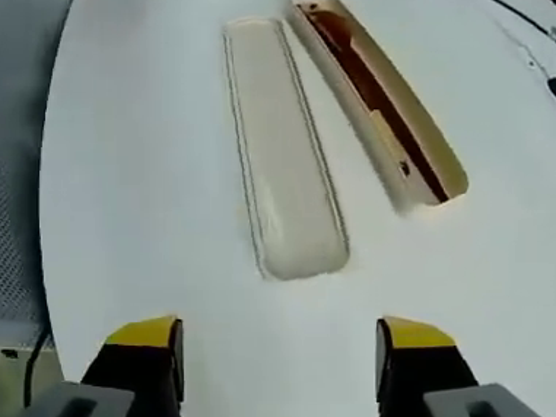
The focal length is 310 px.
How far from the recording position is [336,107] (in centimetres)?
22.6

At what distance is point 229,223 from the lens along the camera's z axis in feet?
0.616

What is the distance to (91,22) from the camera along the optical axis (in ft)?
0.861

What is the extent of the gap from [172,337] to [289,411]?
0.103 meters

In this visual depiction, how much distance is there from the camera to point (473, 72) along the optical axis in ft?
0.868

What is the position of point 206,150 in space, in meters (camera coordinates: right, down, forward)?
(-0.049, -0.039, 0.205)

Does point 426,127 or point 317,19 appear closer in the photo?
point 426,127

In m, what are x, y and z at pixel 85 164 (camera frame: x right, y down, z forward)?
(-0.143, -0.031, 0.196)

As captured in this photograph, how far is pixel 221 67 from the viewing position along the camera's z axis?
23.6 centimetres

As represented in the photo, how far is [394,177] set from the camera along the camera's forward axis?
20.4cm

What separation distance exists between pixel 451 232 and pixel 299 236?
110 mm

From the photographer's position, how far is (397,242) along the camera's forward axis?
18.9 centimetres

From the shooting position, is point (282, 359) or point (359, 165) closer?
point (282, 359)

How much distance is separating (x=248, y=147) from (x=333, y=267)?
0.097 metres

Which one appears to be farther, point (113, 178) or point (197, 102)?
point (197, 102)

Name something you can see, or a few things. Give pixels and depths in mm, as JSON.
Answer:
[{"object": "case", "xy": [378, 96], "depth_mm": 223}, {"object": "lid", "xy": [283, 146], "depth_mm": 209}]

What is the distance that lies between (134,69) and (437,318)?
0.307 m

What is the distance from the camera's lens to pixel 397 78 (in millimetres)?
218
